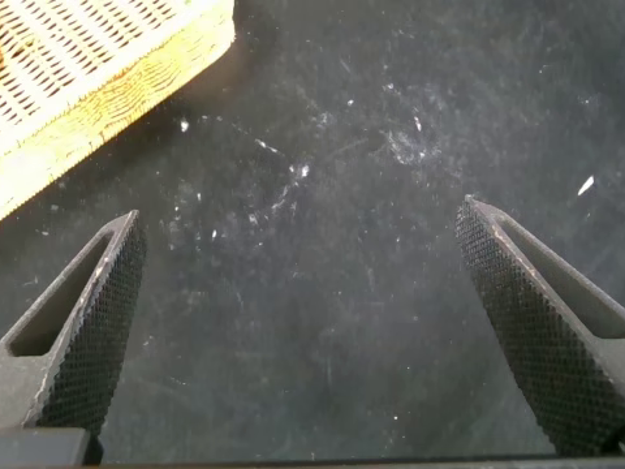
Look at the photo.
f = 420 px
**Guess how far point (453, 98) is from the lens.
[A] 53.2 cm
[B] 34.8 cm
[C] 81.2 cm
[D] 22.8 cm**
B

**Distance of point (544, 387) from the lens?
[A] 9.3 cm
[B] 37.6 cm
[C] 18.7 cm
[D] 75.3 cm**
A

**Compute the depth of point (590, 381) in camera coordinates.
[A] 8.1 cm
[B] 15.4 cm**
A

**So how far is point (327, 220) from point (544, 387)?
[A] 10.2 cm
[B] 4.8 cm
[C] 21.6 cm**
C

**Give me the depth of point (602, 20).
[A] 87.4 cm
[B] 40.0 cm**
B

